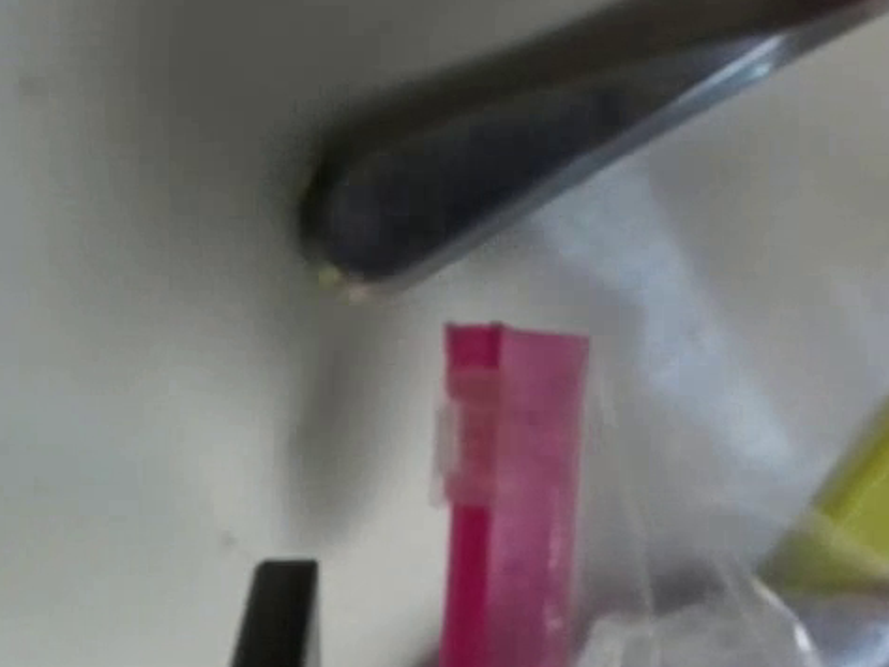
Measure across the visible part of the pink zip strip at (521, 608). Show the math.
Real size ≈ 1.3 cm
Endpoints: (444, 606), (568, 610)
Size in pixels = √((568 − 444)² + (610 − 606)²) = 124 px
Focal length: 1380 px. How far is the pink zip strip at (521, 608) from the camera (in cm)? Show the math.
Distance = focal length × real size ÷ size in pixels = 1380 × 1.3 ÷ 124 = 14.5 cm
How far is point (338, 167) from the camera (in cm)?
14.5
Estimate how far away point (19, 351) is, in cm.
14.1
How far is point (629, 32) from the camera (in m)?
0.153
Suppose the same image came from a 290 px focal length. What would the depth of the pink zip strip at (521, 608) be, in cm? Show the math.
Distance = focal length × real size ÷ size in pixels = 290 × 1.3 ÷ 124 = 3.0 cm
